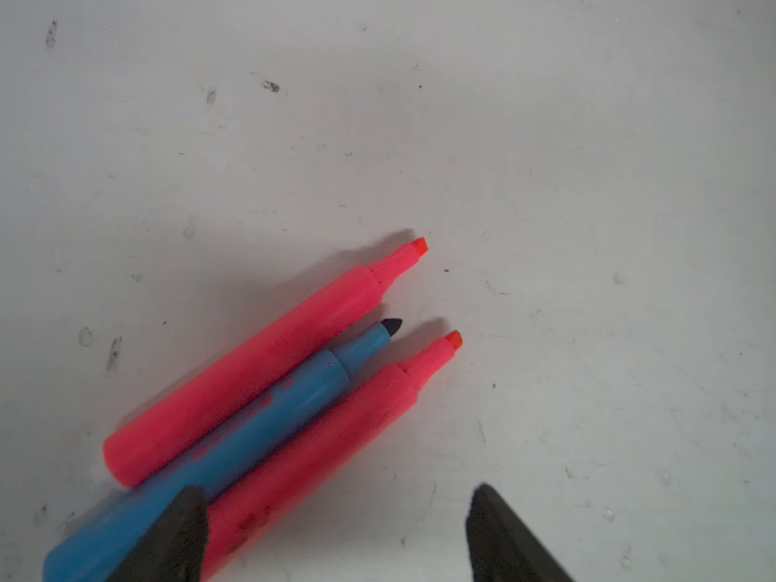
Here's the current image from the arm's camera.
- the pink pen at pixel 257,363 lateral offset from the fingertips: 0.022 m to the left.
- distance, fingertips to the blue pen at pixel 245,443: 0.037 m.
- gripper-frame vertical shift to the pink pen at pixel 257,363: 0.006 m up.
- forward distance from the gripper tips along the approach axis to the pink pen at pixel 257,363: 0.041 m.
